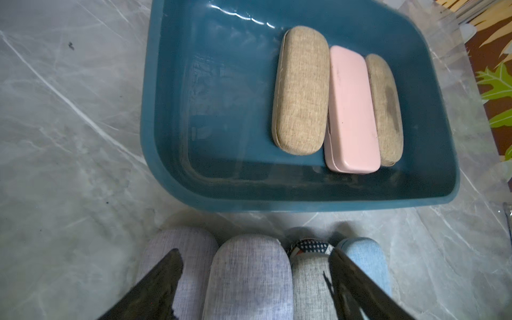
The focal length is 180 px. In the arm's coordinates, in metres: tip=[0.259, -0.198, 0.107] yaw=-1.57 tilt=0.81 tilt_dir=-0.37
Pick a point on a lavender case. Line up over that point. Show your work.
Lavender case: at (249, 276)
Going straight down, the gripper lands at: (238, 248)
Offset right in the picture ≈ 0.007 m
Offset up in the picture ≈ -0.016 m
Picture right, in the arm's axes = (cos(yaw), sin(yaw)) = (cos(-1.57), sin(-1.57)) = (0.001, -1.000)
Picture up, in the arm's axes = (-sin(yaw), cos(yaw)) = (1.000, 0.001)
Move = offset right · picture right + offset up · picture up = 0.007 · (0.001, -1.000) + (-0.016) · (1.000, 0.001) = (-0.016, -0.007) m
New position = tip + move = (0.259, -0.198) + (-0.016, -0.007) = (0.243, -0.205) m
Distance to move = √((-0.016)² + (-0.007)²) = 0.017 m
Lined up already (within 0.02 m)? 0.017 < 0.02, so yes
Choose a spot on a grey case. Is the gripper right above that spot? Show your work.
Grey case: at (308, 285)
Going straight down, the gripper lands at: (238, 248)
Offset right in the picture ≈ 0.057 m
Offset up in the picture ≈ -0.028 m
Picture right, in the arm's axes = (cos(yaw), sin(yaw)) = (cos(-1.57), sin(-1.57)) = (0.001, -1.000)
Picture up, in the arm's axes = (-sin(yaw), cos(yaw)) = (1.000, 0.001)
Move = offset right · picture right + offset up · picture up = 0.057 · (0.001, -1.000) + (-0.028) · (1.000, 0.001) = (-0.028, -0.057) m
New position = tip + move = (0.259, -0.198) + (-0.028, -0.057) = (0.231, -0.255) m
Distance to move = √((-0.028)² + (-0.057)²) = 0.064 m
Lined up (within 0.02 m)? 0.064 ≥ 0.02, so no
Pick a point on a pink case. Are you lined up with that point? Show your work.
Pink case: at (350, 111)
Going straight down, the gripper lands at: (238, 248)
Offset right in the picture ≈ 0.152 m
Offset up in the picture ≈ 0.140 m
Picture right, in the arm's axes = (cos(yaw), sin(yaw)) = (cos(-1.57), sin(-1.57)) = (0.001, -1.000)
Picture up, in the arm's axes = (-sin(yaw), cos(yaw)) = (1.000, 0.001)
Move = offset right · picture right + offset up · picture up = 0.152 · (0.001, -1.000) + 0.140 · (1.000, 0.001) = (0.140, -0.152) m
New position = tip + move = (0.259, -0.198) + (0.140, -0.152) = (0.399, -0.350) m
Distance to move = √(0.140² + (-0.152)²) = 0.207 m
Lined up (within 0.02 m)? 0.207 ≥ 0.02, so no
